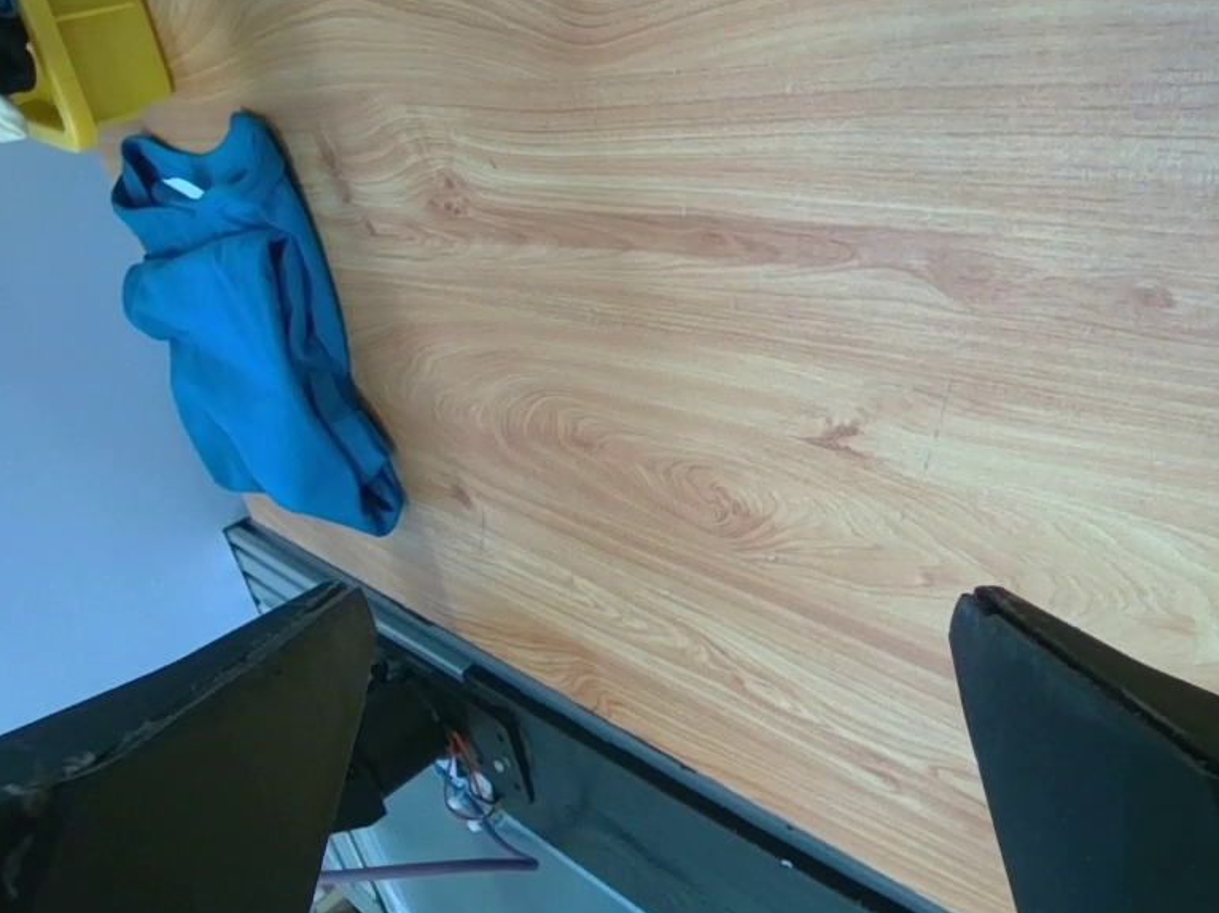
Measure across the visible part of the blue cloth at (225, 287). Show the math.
True span ≈ 21.8 cm
Edge pixels: (179, 151), (302, 512)
Apparent span = √((302 - 179)² + (512 - 151)²) = 381 px
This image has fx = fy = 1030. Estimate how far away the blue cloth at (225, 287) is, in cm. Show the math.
Distance = focal length × true span / apparent span = 1030 × 21.8 / 381 = 58.9 cm
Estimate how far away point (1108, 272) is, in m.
0.24
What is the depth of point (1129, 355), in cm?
24.5
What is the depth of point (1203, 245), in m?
0.22
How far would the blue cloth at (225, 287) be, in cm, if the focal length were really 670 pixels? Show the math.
Distance = focal length × true span / apparent span = 670 × 21.8 / 381 = 38.3 cm
